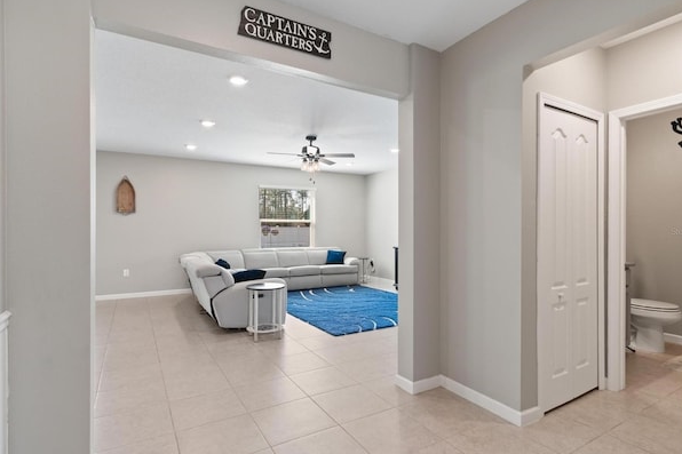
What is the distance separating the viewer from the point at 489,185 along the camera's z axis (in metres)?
2.61

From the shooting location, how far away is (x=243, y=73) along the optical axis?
11.2ft

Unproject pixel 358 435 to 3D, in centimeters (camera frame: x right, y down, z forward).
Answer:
(11, 130, 228)

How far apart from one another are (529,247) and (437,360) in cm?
119

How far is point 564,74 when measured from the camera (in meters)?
2.68

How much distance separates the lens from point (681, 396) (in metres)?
2.74

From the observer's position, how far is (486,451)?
2102 mm

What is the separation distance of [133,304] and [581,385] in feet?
20.7

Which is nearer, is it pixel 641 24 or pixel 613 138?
pixel 641 24

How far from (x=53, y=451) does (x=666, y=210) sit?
18.8 ft

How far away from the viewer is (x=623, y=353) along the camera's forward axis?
290 cm

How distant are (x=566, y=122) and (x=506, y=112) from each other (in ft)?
1.82

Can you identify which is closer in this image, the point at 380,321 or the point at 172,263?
the point at 380,321

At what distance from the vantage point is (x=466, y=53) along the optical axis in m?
2.80

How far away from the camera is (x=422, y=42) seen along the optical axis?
288 centimetres

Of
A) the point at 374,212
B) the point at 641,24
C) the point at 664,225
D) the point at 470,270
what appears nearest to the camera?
the point at 641,24

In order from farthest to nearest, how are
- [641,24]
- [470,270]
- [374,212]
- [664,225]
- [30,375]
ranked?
[374,212] > [664,225] > [470,270] > [641,24] > [30,375]

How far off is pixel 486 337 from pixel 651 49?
2575 millimetres

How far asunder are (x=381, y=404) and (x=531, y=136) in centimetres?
214

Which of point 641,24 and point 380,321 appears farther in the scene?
point 380,321

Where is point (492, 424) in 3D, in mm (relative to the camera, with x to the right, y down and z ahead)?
(992, 1295, 2385)

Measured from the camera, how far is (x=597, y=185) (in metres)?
2.89

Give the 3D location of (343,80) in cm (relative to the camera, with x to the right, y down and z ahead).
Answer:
(2, -103, 260)
